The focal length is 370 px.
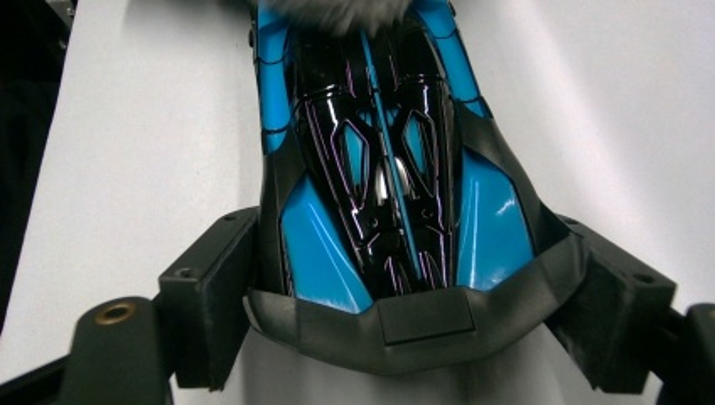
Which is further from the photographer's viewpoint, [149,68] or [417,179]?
[149,68]

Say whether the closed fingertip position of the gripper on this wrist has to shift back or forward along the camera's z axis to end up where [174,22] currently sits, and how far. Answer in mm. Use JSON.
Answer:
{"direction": "forward", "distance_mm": 36}

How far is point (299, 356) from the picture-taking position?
0.094 m

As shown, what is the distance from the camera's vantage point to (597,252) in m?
0.067

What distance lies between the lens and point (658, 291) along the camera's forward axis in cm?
5.8

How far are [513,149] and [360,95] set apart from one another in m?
0.061

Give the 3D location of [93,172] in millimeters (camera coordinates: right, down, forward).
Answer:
(-86, -10, 119)

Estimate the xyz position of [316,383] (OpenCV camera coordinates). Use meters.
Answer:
(-0.010, 0.045, 0.092)

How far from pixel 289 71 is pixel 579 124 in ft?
0.321

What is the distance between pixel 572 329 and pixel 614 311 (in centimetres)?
1.2

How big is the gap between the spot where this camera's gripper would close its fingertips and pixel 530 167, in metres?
0.051

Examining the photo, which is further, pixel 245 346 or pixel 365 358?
pixel 245 346

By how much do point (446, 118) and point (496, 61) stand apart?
0.068 m

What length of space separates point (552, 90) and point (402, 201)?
9.0 cm

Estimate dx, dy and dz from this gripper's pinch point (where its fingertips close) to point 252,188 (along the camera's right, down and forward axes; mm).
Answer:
(-42, -13, 3)

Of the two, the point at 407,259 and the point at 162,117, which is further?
the point at 162,117

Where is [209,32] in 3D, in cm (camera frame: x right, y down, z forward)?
(-5.8, -6.8, 14.5)

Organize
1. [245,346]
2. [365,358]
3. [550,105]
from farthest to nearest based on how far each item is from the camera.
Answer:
[550,105], [245,346], [365,358]

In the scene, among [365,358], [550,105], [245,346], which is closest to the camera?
[365,358]

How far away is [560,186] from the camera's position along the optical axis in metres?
0.114

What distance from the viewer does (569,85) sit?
0.130 m

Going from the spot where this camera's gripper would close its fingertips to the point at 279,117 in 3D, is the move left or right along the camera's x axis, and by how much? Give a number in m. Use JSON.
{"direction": "left", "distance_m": 0.028}

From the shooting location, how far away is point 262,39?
0.101 metres

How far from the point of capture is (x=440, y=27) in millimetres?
101

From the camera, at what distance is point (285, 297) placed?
0.218 feet

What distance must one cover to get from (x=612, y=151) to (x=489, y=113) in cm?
5.8

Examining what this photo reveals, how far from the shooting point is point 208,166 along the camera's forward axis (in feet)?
0.391
